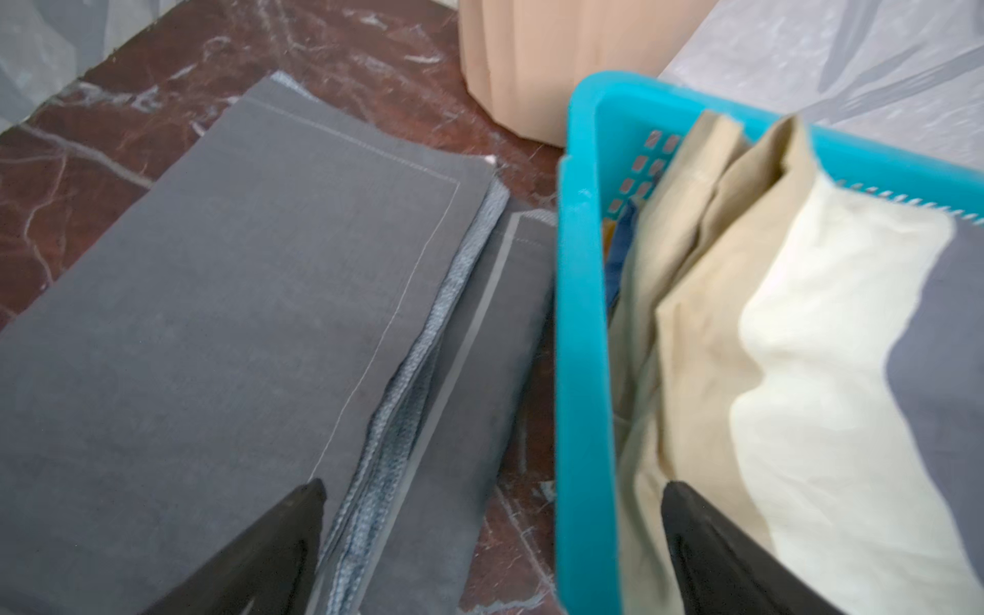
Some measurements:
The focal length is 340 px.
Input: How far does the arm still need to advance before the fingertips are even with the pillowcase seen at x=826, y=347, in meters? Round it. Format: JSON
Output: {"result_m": 0.07}
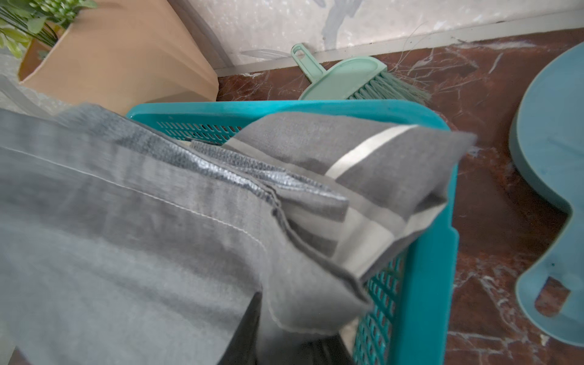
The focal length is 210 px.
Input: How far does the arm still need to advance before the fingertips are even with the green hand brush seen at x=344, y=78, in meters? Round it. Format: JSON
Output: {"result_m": 0.23}
